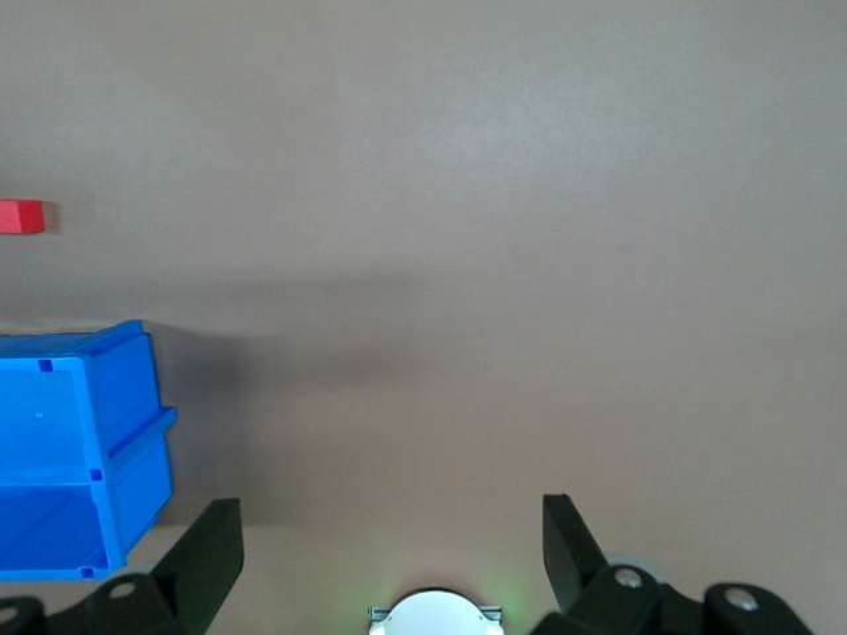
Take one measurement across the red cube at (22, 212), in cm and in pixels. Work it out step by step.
Real size ≈ 3.6 cm
Edge pixels: (22, 200), (22, 233)
Size in the image = 233 − 200 = 33 px
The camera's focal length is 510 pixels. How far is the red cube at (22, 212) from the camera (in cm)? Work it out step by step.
Distance from the camera = focal length × real size / size in the image = 510 × 3.6 / 33 = 55.6 cm
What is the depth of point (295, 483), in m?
0.67
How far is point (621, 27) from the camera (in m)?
0.53
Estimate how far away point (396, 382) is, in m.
0.63
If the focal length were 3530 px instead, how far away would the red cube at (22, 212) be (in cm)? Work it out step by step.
Distance from the camera = focal length × real size / size in the image = 3530 × 3.6 / 33 = 385.1 cm
